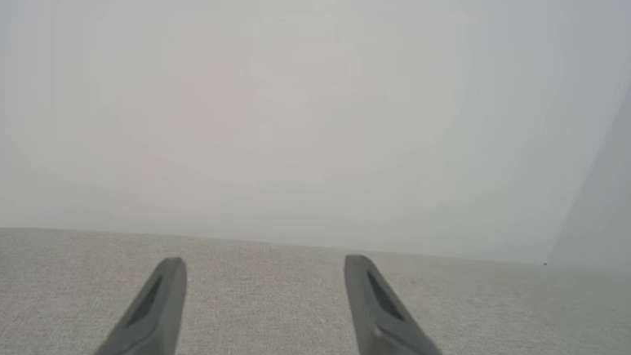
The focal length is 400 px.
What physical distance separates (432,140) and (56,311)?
569 mm

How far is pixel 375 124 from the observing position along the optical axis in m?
0.638

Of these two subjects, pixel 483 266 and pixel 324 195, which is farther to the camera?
pixel 324 195

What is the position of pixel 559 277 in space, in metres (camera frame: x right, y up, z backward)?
(0.271, -0.112, -0.467)

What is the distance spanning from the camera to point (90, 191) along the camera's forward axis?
0.574m

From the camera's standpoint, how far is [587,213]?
0.807 metres

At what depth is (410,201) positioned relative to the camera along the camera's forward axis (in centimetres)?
70.4

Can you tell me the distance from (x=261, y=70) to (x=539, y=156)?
50.1cm

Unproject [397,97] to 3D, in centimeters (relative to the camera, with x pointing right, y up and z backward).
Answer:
(12.1, 12.0, -63.0)

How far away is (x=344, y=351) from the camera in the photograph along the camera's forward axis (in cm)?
29.9

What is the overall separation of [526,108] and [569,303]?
37.2cm

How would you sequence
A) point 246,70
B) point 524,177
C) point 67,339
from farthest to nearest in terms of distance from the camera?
point 524,177, point 246,70, point 67,339

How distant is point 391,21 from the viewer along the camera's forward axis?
586mm

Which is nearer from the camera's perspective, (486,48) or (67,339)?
(67,339)

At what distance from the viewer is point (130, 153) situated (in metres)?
0.568

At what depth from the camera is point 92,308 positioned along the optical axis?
0.307 meters

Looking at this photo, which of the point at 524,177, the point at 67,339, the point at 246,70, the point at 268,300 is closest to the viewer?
the point at 67,339

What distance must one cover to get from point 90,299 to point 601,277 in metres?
0.549

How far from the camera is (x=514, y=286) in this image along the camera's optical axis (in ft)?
1.425

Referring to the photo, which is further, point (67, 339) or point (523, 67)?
point (523, 67)

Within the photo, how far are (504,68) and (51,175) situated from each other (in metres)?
0.704

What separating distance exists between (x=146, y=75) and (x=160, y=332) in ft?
1.741

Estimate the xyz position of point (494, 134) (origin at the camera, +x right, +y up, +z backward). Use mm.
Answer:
(291, 70, -695)
